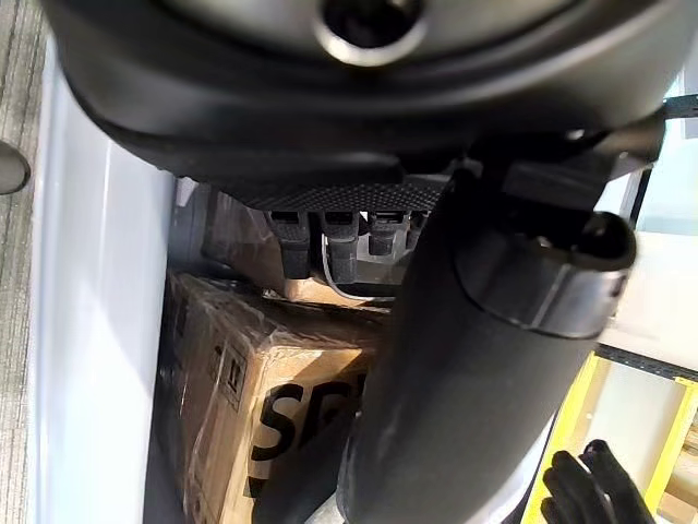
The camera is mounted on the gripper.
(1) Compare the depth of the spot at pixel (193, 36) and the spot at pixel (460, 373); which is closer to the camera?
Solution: The spot at pixel (193, 36)
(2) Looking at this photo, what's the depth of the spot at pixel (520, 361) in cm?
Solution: 6.2cm
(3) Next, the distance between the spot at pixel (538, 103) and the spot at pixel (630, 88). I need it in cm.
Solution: 1.2cm
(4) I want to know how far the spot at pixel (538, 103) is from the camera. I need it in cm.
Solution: 4.6cm
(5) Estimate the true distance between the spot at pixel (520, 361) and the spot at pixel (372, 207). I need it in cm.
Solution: 5.4cm
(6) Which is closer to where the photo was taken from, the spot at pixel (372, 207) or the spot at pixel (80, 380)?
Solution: The spot at pixel (372, 207)
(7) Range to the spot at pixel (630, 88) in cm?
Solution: 4.5cm
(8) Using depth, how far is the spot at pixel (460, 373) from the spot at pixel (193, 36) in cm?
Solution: 6.8cm
